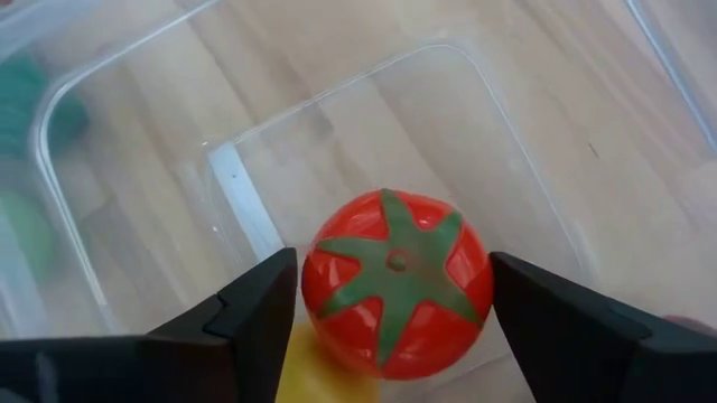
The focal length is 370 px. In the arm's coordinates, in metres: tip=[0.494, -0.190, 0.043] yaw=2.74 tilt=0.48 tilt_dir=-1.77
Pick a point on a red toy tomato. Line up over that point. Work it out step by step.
Red toy tomato: at (397, 278)
Going straight down, the gripper lands at: (391, 266)
Offset right in the image ≈ 0.002 m
Offset up in the image ≈ -0.001 m
Image right, in the arm's axes = (cos(yaw), sin(yaw)) = (cos(2.74), sin(2.74)) = (-0.920, 0.391)
Image up, in the arm's axes = (-sin(yaw), cos(yaw)) = (-0.391, -0.920)
Move = offset right * image right + offset up * image up = 0.002 * (-0.920, 0.391) + (-0.001) * (-0.391, -0.920) = (-0.001, 0.002) m
New position = tip + move = (0.494, -0.190) + (-0.001, 0.002) = (0.493, -0.188) m
Length of the move = sqrt((-0.001)^2 + 0.002^2) = 0.002 m
Lined up before the move (within 0.02 m)? 0.002 < 0.02, so yes
